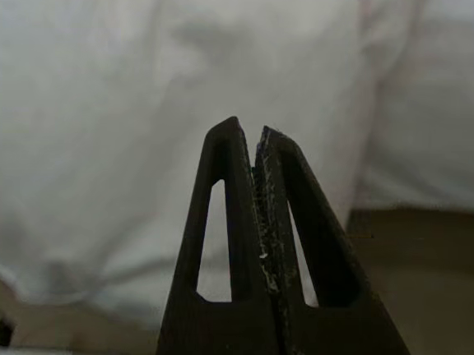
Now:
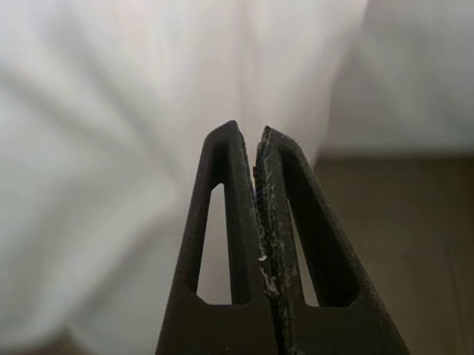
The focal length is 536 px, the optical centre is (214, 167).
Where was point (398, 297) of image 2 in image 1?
out of view
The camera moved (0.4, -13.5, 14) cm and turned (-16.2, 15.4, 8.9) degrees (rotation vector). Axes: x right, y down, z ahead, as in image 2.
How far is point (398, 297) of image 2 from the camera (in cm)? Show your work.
Same point in image 1: out of view, so can't triangulate
Estimated depth ≈ 73.1 cm
